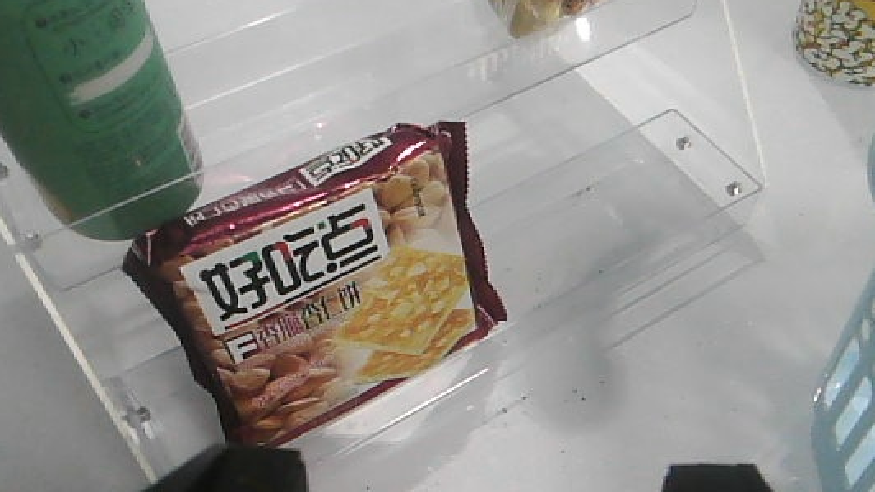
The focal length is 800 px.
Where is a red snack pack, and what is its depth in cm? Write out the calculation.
Location: (308, 290)
Opposite edges: (186, 351), (469, 215)
Size in the image = sqrt((469 - 186)^2 + (351 - 215)^2) = 314 px
Real size ≈ 13.6 cm
Depth = focal length * real size / size in the image = 800 * 13.6 / 314 = 34.6 cm
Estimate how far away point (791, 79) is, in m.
0.558
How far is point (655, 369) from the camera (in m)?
0.429
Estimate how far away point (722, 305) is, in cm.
45.2
